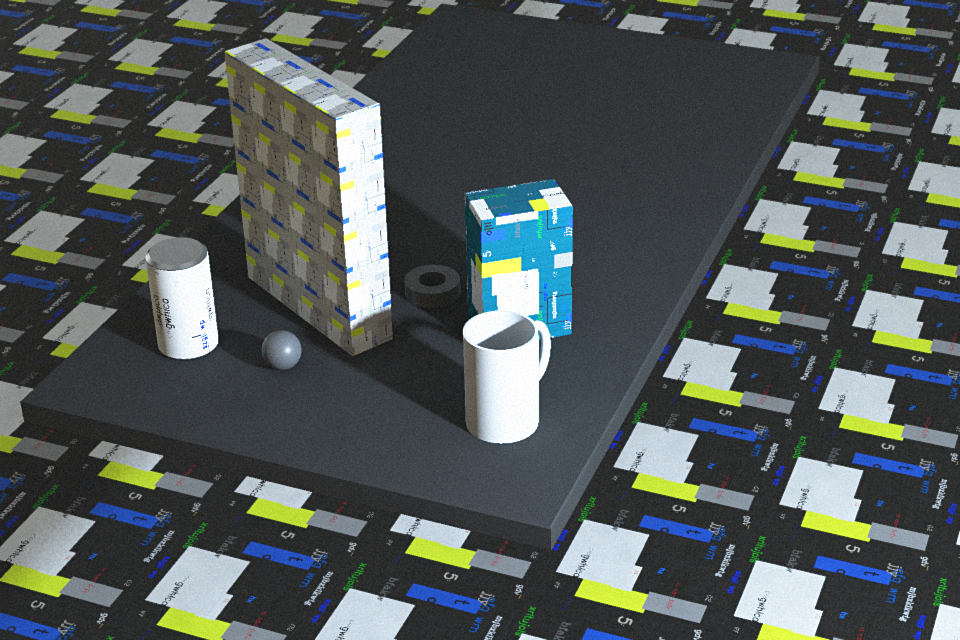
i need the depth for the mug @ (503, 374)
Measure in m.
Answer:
approximately 1.73 meters
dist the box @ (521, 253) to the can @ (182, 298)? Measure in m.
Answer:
approximately 0.36 meters
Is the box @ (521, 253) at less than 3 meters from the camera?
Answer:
yes
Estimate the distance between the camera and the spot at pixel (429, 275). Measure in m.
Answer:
approximately 2.03 meters
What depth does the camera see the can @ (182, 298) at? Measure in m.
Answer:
approximately 1.87 meters
